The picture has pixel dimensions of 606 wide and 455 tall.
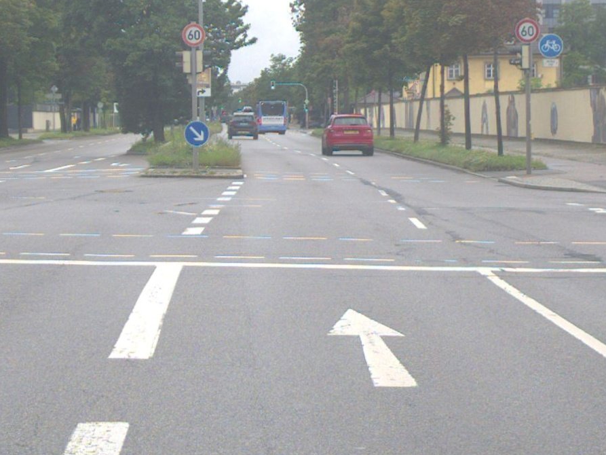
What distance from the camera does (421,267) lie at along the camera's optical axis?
23.3 meters

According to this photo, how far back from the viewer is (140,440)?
10.8 m

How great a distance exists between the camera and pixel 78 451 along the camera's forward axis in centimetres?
1042

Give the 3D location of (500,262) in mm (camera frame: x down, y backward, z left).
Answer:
(355, -24148, -2032)

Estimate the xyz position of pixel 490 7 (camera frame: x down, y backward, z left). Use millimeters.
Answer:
(-5879, -62616, -5032)

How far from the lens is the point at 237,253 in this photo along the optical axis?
82.2 ft

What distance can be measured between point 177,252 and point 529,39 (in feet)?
153

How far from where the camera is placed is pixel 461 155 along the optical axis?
7251 cm

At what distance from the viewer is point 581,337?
16.0 metres

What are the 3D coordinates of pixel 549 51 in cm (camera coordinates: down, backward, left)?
(-432, -5793, -610)

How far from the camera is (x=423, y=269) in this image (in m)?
23.1

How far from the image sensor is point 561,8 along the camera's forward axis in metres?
63.9

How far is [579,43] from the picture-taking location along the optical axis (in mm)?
58342
